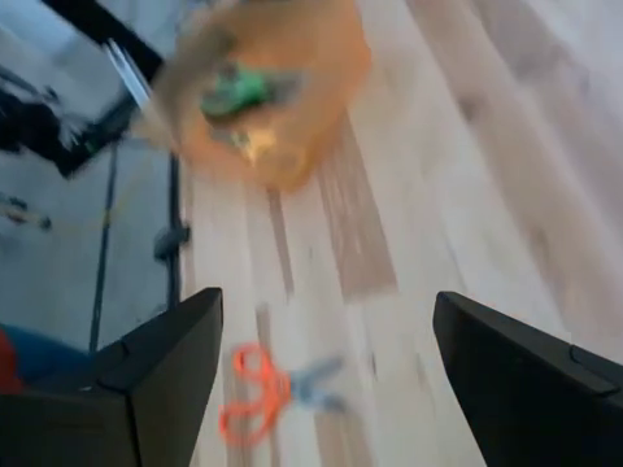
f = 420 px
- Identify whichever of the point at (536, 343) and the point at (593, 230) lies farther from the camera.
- The point at (593, 230)
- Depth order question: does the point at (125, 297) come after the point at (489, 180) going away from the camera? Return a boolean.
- True
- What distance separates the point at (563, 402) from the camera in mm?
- 64mm
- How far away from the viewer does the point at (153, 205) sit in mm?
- 2065mm
